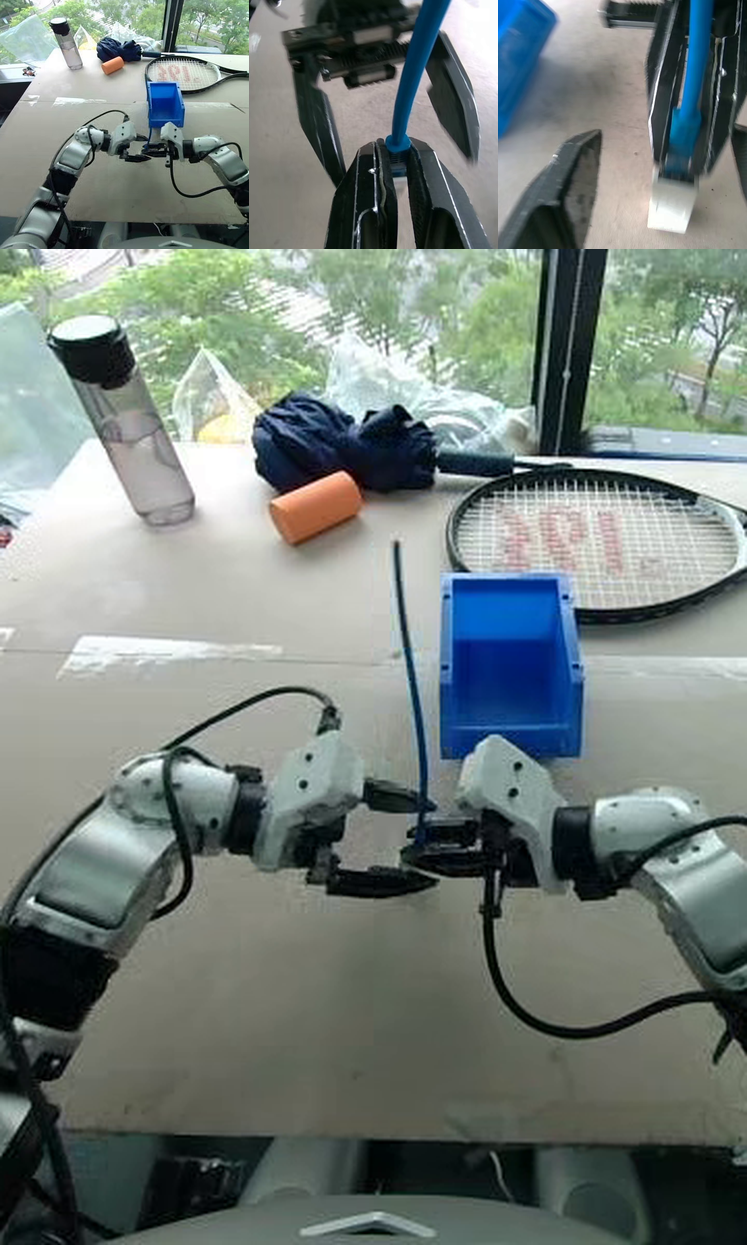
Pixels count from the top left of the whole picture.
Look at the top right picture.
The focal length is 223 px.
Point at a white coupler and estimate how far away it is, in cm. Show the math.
Position in the image: (672, 205)
Edges: (650, 198), (693, 205)
Size in pixels = √((693 - 650)² + (205 - 198)²) = 44 px
Real size ≈ 1.8 cm
Distance = focal length × real size / size in pixels = 223 × 1.8 / 44 = 9.1 cm
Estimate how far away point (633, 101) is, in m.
0.166
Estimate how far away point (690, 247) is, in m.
0.108
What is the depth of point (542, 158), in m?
0.138
